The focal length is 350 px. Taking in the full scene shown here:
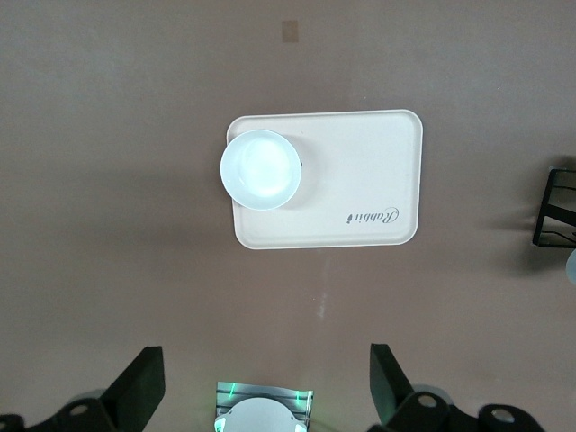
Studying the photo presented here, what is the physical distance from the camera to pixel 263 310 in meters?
0.641

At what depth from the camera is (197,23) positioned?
0.513 metres

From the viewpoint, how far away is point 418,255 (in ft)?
1.987

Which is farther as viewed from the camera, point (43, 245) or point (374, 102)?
point (43, 245)

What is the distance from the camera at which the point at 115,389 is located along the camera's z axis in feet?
0.378

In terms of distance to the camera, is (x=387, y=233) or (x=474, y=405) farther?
(x=474, y=405)

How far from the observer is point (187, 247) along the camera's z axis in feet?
2.002

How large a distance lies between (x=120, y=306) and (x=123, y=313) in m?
0.016

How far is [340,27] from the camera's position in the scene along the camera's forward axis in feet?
1.675

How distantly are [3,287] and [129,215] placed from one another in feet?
0.952

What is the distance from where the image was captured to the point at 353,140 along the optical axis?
0.555 meters

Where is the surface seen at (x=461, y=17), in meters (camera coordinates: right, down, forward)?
(0.248, -0.295, 0.503)

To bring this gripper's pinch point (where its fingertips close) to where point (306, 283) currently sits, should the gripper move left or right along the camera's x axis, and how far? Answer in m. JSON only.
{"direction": "right", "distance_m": 0.038}

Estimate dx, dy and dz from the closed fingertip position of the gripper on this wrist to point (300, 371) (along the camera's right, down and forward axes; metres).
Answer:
(0.029, 0.232, 0.512)

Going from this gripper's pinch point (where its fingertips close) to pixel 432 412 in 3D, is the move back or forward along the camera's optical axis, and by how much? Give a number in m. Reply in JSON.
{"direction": "back", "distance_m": 0.066}

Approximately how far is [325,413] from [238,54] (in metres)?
0.683

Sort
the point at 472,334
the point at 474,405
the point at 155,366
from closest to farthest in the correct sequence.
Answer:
the point at 155,366 → the point at 472,334 → the point at 474,405

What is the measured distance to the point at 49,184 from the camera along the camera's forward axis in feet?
1.916

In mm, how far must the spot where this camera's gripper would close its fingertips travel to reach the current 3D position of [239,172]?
416

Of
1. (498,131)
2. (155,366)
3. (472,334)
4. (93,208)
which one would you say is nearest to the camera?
(155,366)

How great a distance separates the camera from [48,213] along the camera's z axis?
1.963ft

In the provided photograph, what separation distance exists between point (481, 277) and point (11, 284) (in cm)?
85.5

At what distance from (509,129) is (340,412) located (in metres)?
0.607

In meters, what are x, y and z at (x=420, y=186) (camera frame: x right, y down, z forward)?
(0.214, -0.055, 0.574)

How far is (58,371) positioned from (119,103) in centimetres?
54.2

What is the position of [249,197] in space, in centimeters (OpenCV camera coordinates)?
(-6.4, -3.5, 55.0)

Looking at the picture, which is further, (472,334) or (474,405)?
(474,405)
